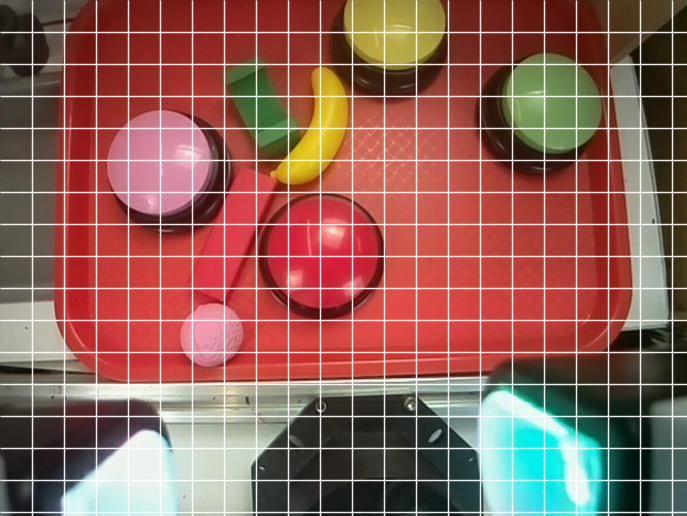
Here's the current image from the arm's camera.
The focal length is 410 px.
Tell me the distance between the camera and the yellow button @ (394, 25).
27.5 cm
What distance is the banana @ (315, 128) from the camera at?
28.1 cm
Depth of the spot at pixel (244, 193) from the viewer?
28.2 cm
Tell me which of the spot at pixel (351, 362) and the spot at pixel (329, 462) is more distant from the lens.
the spot at pixel (351, 362)
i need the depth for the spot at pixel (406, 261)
29.3 cm
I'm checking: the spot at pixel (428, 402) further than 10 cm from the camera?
yes
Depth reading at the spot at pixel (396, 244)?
29.4 cm
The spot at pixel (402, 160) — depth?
30.2 cm
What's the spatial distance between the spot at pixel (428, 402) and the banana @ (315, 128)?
20.2 cm
